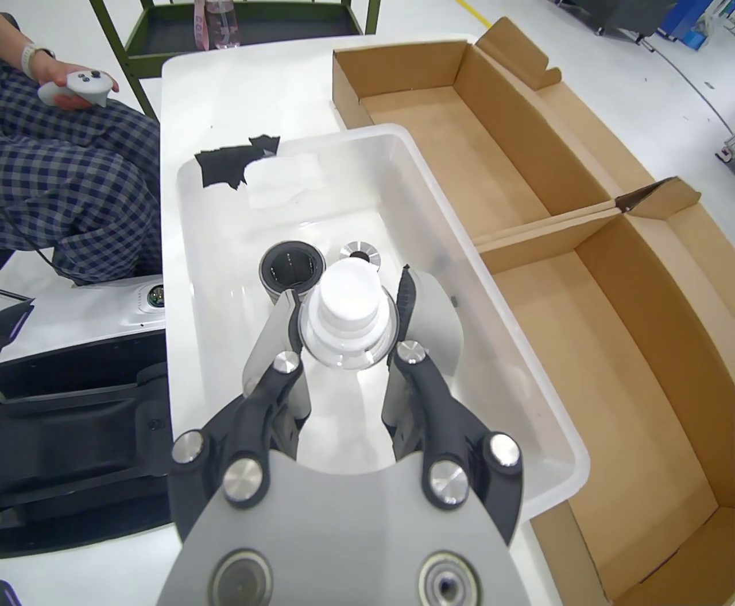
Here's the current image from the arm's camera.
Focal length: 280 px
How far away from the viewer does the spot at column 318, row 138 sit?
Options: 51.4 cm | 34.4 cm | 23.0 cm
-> 23.0 cm
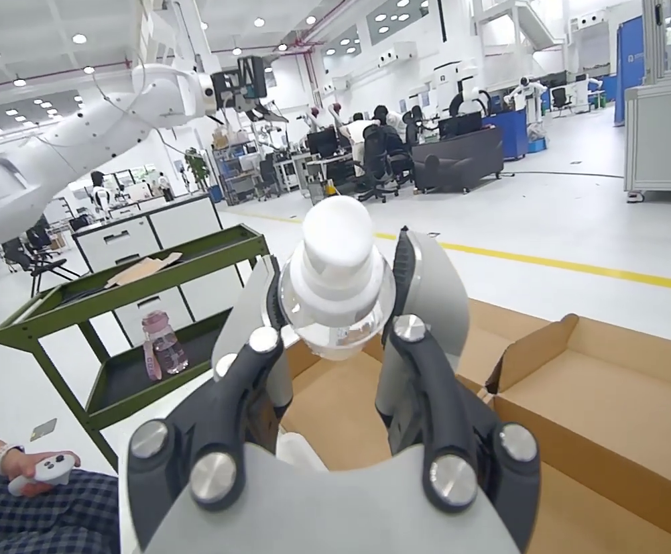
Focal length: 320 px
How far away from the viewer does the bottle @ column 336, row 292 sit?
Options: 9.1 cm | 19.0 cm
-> 9.1 cm
